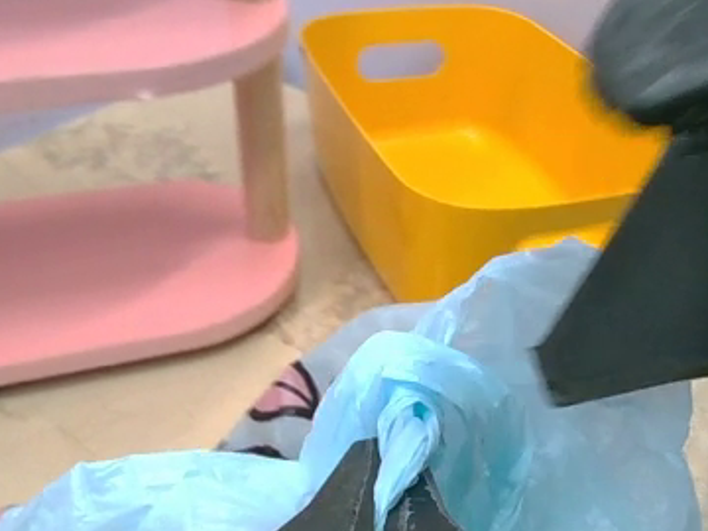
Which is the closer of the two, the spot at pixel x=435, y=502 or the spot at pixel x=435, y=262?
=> the spot at pixel x=435, y=502
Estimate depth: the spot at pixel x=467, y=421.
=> 5.7 inches
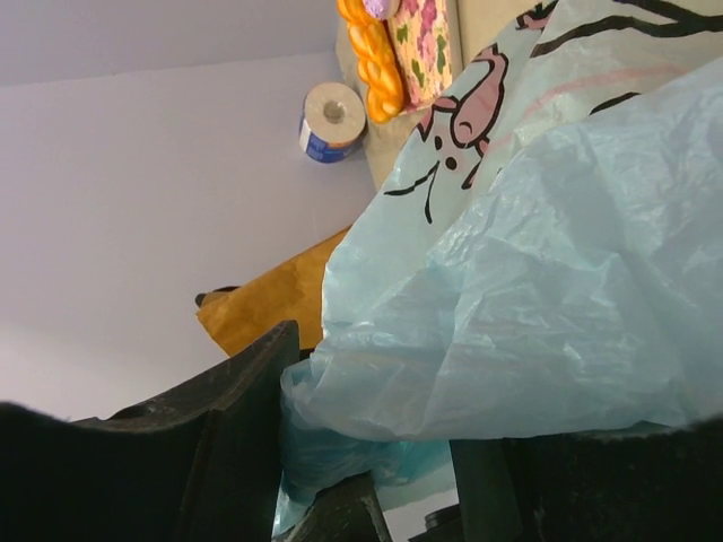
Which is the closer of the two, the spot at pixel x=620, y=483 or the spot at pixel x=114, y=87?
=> the spot at pixel x=620, y=483
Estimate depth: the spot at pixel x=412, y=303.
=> 3.8 inches
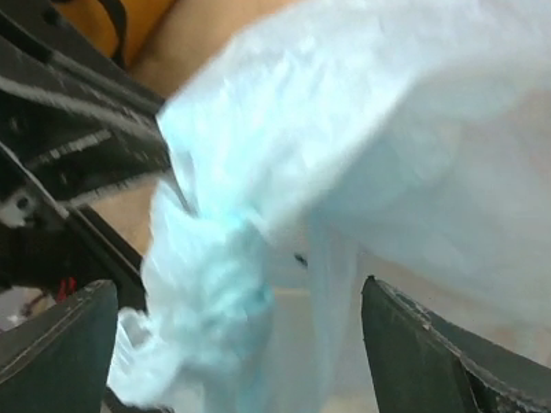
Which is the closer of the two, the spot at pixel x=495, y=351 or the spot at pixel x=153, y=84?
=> the spot at pixel x=495, y=351
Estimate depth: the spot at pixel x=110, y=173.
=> 8.5 inches
